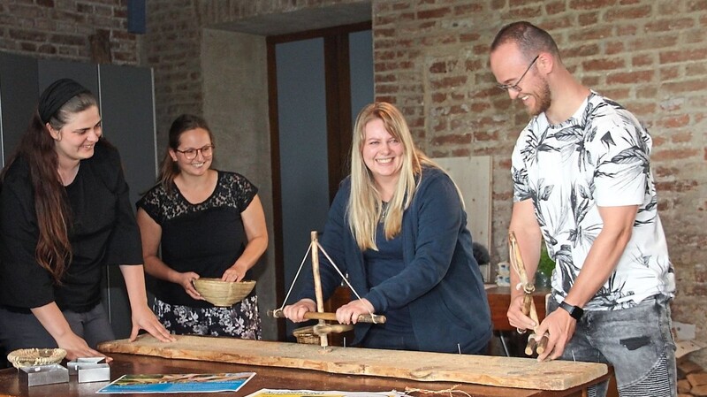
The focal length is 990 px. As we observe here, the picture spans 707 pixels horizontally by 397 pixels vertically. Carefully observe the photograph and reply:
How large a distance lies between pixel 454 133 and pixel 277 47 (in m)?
1.97

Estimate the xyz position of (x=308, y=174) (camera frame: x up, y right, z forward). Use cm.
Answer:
(17, -32, 707)

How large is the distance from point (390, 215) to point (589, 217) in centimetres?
70

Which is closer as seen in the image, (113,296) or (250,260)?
(250,260)

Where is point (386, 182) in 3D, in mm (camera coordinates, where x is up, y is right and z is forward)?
(53, 111, 3334)

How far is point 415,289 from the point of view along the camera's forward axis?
303 cm

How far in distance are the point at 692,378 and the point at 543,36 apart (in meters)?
2.63

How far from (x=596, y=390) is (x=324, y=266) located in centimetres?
106

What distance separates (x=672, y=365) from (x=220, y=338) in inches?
59.3

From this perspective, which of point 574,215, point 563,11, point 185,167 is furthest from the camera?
point 563,11

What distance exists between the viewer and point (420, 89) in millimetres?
5867

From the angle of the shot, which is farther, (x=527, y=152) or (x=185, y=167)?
(x=185, y=167)

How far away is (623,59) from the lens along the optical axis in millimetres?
5109

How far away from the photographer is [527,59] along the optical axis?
280 cm

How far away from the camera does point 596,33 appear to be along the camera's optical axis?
5191 millimetres

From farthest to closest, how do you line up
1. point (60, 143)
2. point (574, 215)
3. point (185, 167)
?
1. point (185, 167)
2. point (60, 143)
3. point (574, 215)

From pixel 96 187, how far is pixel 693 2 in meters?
3.05

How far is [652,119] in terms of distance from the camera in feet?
16.5

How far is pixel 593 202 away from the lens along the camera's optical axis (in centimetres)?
277

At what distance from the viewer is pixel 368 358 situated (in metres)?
2.84

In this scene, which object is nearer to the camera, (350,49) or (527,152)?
(527,152)

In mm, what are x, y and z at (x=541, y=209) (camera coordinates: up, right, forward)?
(-31, 556, 2938)

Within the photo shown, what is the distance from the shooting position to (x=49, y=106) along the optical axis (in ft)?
10.9
